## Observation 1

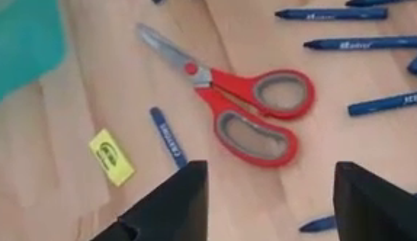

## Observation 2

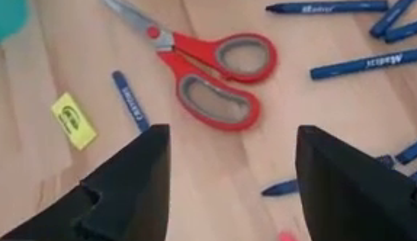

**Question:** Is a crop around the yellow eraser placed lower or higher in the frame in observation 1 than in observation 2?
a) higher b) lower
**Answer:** b)

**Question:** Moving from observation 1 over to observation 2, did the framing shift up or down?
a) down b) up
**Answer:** a)

